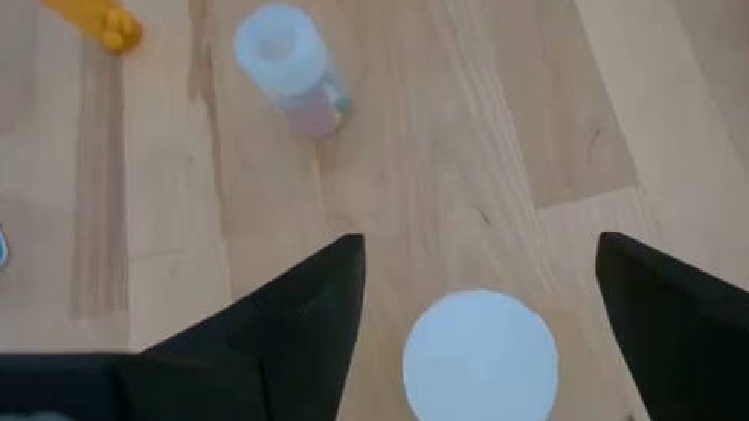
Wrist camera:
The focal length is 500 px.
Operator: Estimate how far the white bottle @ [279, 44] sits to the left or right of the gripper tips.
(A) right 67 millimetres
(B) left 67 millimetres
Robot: (B)
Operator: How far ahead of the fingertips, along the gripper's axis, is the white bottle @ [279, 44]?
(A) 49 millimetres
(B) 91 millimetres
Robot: (B)
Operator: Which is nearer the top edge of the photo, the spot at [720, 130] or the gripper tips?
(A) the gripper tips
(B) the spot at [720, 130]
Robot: (B)
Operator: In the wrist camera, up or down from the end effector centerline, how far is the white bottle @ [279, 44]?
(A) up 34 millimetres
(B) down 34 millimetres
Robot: (A)
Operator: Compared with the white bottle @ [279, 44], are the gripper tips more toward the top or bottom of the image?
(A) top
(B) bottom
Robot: (B)
